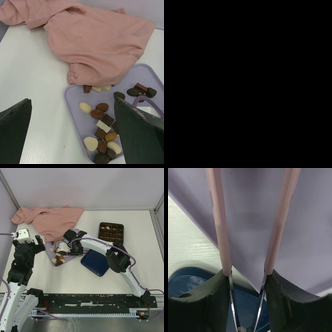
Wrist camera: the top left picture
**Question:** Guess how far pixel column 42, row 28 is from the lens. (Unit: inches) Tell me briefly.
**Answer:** Pixel column 42, row 28 has a depth from the camera of 21.0 in.

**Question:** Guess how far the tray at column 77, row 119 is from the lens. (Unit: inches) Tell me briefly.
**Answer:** The tray at column 77, row 119 has a depth from the camera of 15.5 in.

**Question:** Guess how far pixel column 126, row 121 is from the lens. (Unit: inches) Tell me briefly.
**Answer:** Pixel column 126, row 121 has a depth from the camera of 4.5 in.

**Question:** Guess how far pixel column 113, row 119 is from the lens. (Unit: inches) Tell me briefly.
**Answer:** Pixel column 113, row 119 has a depth from the camera of 15.3 in.

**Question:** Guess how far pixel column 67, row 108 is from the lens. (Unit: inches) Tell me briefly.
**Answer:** Pixel column 67, row 108 has a depth from the camera of 16.0 in.

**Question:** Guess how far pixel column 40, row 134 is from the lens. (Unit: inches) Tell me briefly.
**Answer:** Pixel column 40, row 134 has a depth from the camera of 14.4 in.

